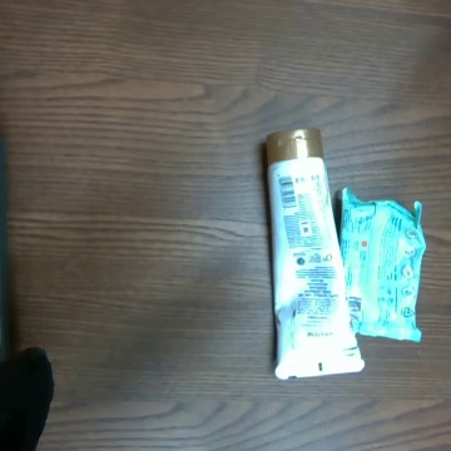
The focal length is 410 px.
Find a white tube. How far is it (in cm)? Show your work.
Position in the image: (316, 342)
Edges: (296, 131), (320, 375)
Span in the image = sqrt((320 - 296)**2 + (375 - 131)**2) = 245 px
Real span ~ 20.7 cm
Distance from the camera = focal length * real span / span in the image = 410 * 20.7 / 245 = 34.6 cm
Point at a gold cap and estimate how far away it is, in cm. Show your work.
Position in the image: (291, 144)
Edges: (266, 149), (321, 141)
Span in the image = sqrt((321 - 266)**2 + (149 - 141)**2) = 56 px
Real span ~ 4.6 cm
Distance from the camera = focal length * real span / span in the image = 410 * 4.6 / 56 = 33.7 cm
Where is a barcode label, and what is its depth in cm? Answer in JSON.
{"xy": [286, 182], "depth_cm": 33.2}
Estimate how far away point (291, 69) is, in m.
0.378
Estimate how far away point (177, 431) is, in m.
0.356
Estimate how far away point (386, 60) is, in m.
0.390
